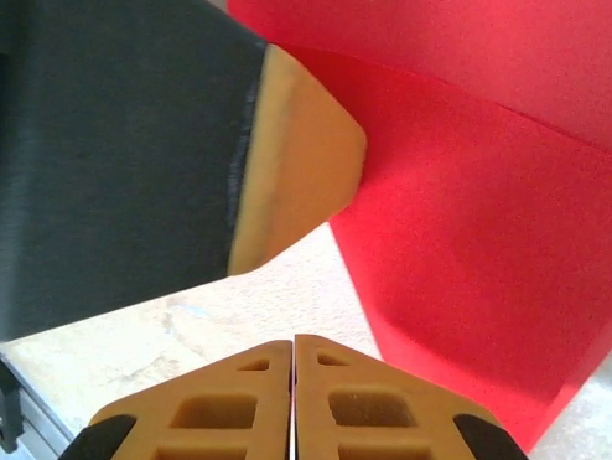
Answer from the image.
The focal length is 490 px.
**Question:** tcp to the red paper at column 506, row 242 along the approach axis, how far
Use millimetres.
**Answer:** 9 millimetres.

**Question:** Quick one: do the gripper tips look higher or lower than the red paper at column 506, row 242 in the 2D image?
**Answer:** Lower.

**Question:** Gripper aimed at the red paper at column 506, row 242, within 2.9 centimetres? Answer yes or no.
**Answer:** No.

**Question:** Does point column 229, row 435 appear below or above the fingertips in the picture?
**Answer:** Below.

